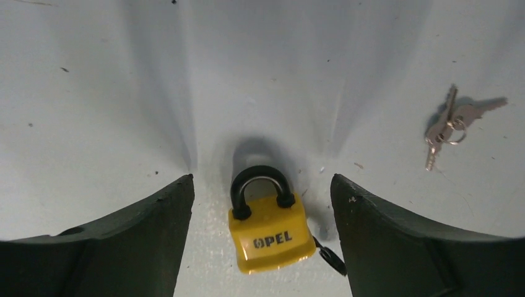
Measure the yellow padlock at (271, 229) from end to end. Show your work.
Actual span ~ 6.2 cm
Edges: (256, 165), (280, 267)
Span in pixels = sqrt((280 - 256)**2 + (267 - 165)**2) = 105 px
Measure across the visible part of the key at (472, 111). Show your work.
Actual span ~ 2.9 cm
Edges: (452, 122), (501, 97)
Span in pixels = sqrt((501 - 452)**2 + (122 - 97)**2) = 55 px
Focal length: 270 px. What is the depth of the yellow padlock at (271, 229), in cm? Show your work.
Depth = focal length * actual span / span in pixels = 270 * 6.2 / 105 = 15.9 cm
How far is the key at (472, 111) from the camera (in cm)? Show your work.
Depth = focal length * actual span / span in pixels = 270 * 2.9 / 55 = 14.2 cm
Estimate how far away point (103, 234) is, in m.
0.070
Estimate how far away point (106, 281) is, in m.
0.067
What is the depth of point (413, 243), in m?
0.066
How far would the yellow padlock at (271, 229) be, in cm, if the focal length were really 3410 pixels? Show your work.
Depth = focal length * actual span / span in pixels = 3410 * 6.2 / 105 = 201.4 cm
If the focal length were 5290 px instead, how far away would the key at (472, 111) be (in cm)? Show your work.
Depth = focal length * actual span / span in pixels = 5290 * 2.9 / 55 = 278.9 cm
